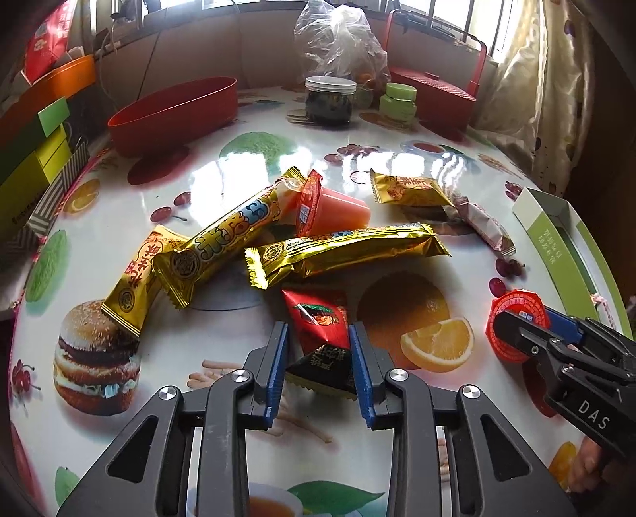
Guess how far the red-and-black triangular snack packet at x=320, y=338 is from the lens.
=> 0.107 meters.
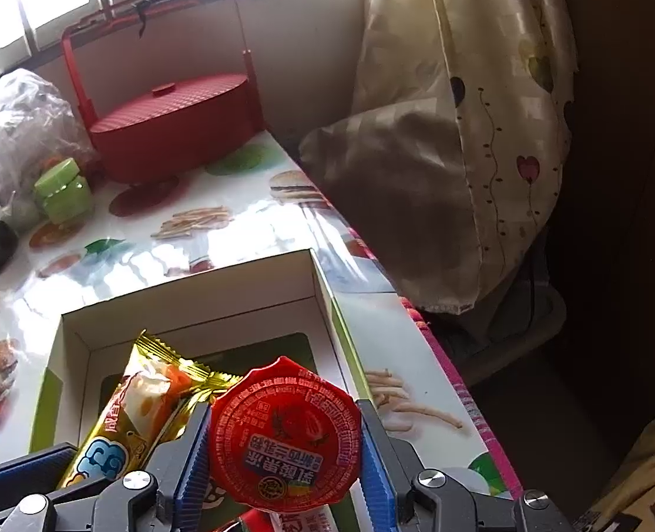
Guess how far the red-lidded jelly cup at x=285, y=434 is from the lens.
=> 0.094 meters.
